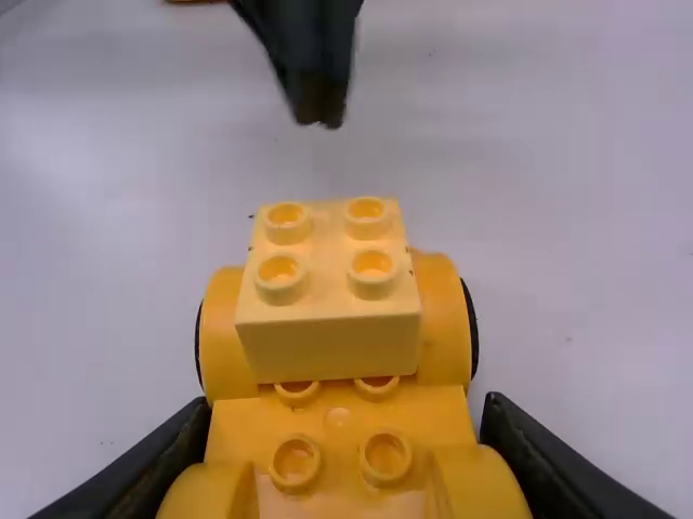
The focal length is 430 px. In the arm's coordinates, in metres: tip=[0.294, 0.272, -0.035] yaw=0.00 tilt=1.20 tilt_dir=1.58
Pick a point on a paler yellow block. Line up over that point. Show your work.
Paler yellow block: at (330, 346)
Spot straight below the gripper: (351, 419)
Offset right in the image: about -0.003 m
Offset up in the image: about 0.001 m
Image right, in the arm's axes = (cos(yaw), sin(yaw)) = (cos(0.00), sin(0.00)) = (1.000, 0.000)
Image up, in the arm's axes = (-sin(yaw), cos(yaw)) = (0.000, 1.000)
Move = offset right * image right + offset up * image up = -0.003 * (1.000, 0.000) + 0.001 * (0.000, 1.000) = (-0.003, 0.001) m
Goal = tip + move = (0.294, 0.272) + (-0.003, 0.001) = (0.291, 0.273) m
Distance to move = sqrt((-0.003)^2 + 0.001^2) = 0.003 m
Lined up before the move (within 0.02 m)? 0.003 < 0.02, so yes
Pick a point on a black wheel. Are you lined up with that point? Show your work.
Black wheel: at (473, 330)
Spot straight below the gripper: (351, 419)
Offset right in the image: about 0.027 m
Offset up in the image: about 0.015 m
Image right, in the arm's axes = (cos(yaw), sin(yaw)) = (cos(0.00), sin(0.00)) = (1.000, 0.000)
Image up, in the arm's axes = (-sin(yaw), cos(yaw)) = (0.000, 1.000)
Move = offset right * image right + offset up * image up = 0.027 * (1.000, 0.000) + 0.015 * (0.000, 1.000) = (0.027, 0.015) m
Goal = tip + move = (0.294, 0.272) + (0.027, 0.015) = (0.321, 0.287) m
Distance to move = sqrt(0.027^2 + 0.015^2) = 0.031 m
Lined up (within 0.02 m)? 0.031 >= 0.02, so no
